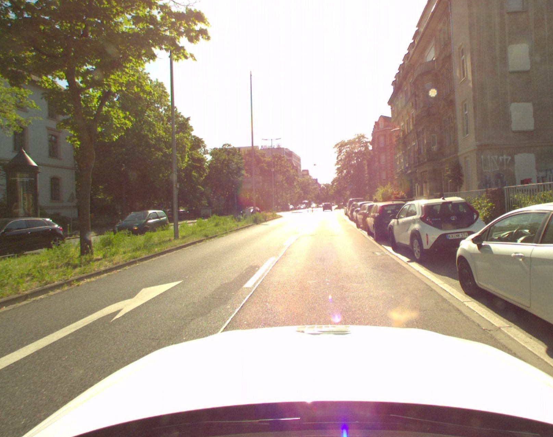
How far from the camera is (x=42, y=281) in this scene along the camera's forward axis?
705 centimetres

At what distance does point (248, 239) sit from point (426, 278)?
936 centimetres

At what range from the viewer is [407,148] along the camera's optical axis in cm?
3820

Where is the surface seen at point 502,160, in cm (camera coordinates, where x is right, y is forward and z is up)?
(1385, 1863, 350)

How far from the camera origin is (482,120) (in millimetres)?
18716

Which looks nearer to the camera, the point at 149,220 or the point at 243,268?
the point at 243,268

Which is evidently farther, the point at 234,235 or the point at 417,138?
the point at 417,138

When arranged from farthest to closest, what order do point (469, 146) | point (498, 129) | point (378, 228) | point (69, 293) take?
point (469, 146) > point (498, 129) > point (378, 228) > point (69, 293)

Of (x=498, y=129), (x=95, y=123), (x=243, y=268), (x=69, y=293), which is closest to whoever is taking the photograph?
(x=69, y=293)

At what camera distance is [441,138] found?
2572 cm

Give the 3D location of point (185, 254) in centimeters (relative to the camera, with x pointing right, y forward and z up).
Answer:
(-273, 1084, -107)

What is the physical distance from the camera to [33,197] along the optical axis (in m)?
21.8

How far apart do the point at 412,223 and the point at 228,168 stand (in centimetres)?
5446

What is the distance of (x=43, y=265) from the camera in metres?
8.88

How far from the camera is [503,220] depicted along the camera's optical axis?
4019 millimetres

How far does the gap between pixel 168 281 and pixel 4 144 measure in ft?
105

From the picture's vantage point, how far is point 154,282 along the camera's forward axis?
712 cm

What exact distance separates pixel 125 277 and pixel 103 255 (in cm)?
246

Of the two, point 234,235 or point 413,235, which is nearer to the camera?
point 413,235

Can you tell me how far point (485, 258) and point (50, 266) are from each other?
9.01 meters

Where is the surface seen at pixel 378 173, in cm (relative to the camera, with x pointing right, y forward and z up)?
(2120, 6581, 907)

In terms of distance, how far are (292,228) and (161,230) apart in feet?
24.2

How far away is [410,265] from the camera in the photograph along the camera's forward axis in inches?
304
